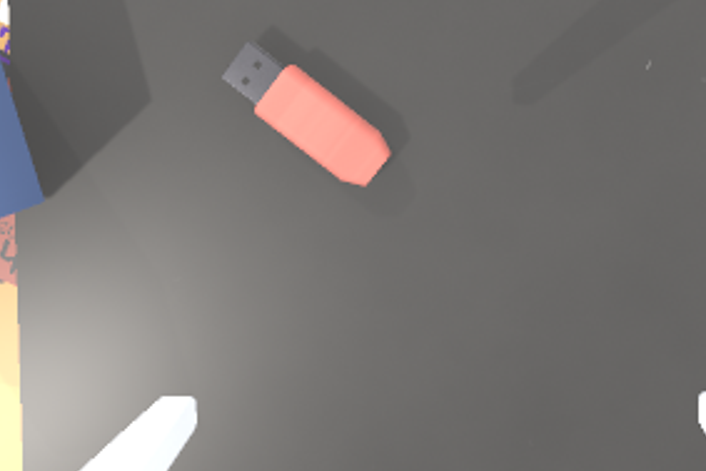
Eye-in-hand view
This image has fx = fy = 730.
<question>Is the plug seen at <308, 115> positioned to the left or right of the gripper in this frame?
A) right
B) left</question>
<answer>B) left</answer>
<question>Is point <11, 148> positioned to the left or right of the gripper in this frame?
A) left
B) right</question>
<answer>A) left</answer>
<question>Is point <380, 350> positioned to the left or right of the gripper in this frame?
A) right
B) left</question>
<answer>B) left</answer>
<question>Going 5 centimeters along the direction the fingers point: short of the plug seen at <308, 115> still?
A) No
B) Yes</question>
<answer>B) Yes</answer>
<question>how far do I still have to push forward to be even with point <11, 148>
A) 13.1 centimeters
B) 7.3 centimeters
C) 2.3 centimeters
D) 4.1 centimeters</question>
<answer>B) 7.3 centimeters</answer>
